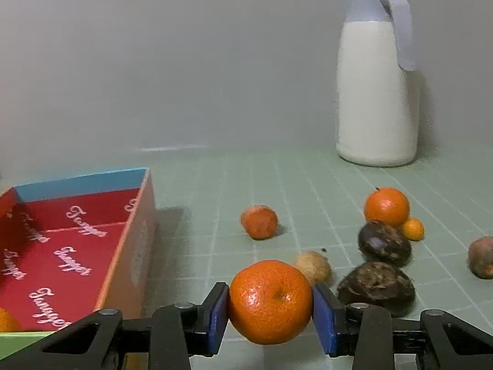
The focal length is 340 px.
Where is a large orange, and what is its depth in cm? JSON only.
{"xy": [270, 304], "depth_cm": 12.9}
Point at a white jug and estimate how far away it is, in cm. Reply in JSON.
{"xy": [377, 78], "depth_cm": 43.0}
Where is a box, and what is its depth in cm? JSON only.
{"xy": [53, 252], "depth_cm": 28.5}
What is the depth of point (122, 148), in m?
0.59
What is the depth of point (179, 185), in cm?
44.8
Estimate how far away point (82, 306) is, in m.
0.22
